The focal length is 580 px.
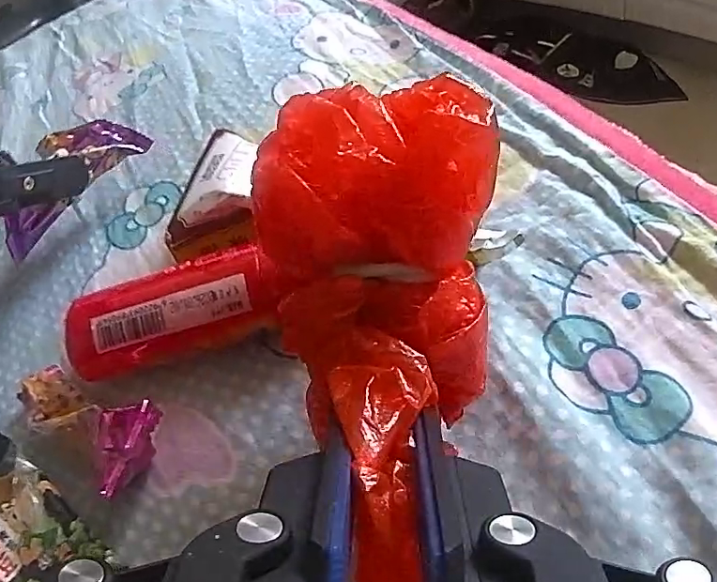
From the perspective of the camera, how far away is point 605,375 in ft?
0.511

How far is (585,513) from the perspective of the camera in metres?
0.132

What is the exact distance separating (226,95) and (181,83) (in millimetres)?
50

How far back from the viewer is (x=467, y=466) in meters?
0.093

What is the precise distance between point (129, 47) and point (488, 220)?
0.346 metres

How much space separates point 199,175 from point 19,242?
101mm

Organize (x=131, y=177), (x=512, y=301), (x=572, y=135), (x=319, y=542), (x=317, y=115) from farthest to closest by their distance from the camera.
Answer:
(x=131, y=177) > (x=572, y=135) > (x=512, y=301) > (x=317, y=115) > (x=319, y=542)

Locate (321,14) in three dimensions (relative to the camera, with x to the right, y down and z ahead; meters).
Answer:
(-0.026, -0.182, 0.349)

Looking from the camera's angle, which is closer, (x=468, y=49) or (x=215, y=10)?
(x=468, y=49)

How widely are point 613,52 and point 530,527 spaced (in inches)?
57.10

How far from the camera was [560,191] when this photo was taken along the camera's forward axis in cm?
20.6

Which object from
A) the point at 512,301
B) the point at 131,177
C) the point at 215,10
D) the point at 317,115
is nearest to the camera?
the point at 317,115

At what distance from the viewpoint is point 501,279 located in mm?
188

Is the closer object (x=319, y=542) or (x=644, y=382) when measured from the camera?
(x=319, y=542)

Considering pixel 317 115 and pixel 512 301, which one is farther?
pixel 512 301

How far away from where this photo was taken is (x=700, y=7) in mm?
1038

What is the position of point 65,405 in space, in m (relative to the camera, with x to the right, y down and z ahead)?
(-0.107, 0.042, 0.188)

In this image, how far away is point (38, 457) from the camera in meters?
0.171

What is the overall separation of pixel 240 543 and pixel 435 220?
0.248ft

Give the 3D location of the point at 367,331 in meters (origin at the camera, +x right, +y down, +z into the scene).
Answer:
(0.002, 0.009, 0.121)

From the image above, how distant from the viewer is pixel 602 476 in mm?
136

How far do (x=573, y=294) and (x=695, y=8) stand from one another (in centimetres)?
129.8

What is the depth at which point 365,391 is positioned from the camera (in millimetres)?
111
